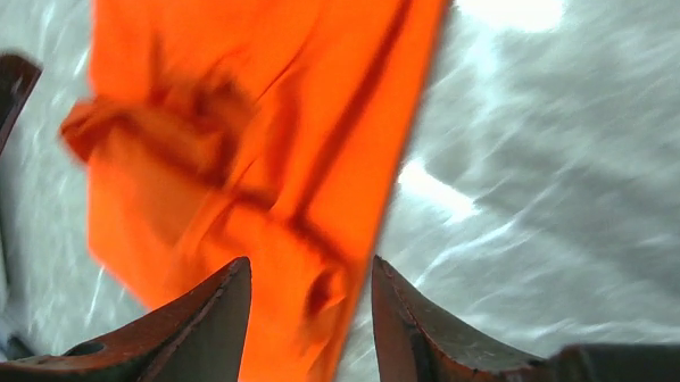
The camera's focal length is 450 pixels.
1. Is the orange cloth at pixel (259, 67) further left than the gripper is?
Yep
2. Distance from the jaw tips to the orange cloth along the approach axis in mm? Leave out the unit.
91
